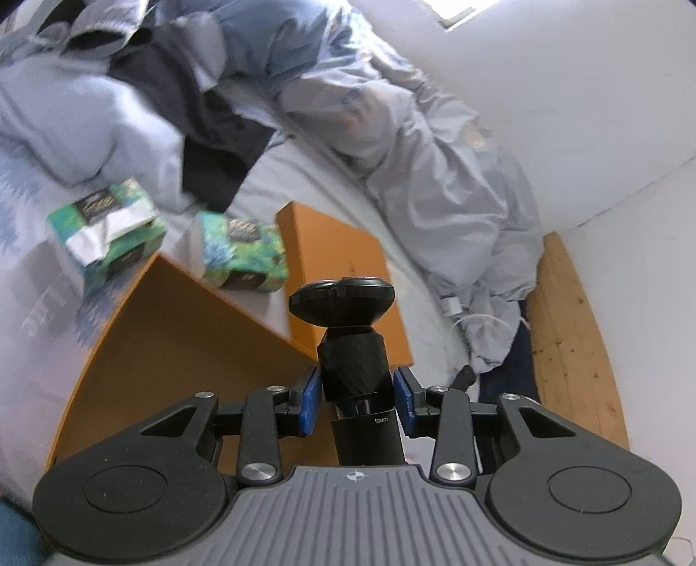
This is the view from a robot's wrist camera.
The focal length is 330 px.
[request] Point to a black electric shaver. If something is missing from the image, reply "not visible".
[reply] <352, 348>
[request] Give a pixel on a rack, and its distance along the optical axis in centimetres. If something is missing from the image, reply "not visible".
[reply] not visible
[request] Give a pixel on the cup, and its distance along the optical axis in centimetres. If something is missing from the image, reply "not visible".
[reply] not visible
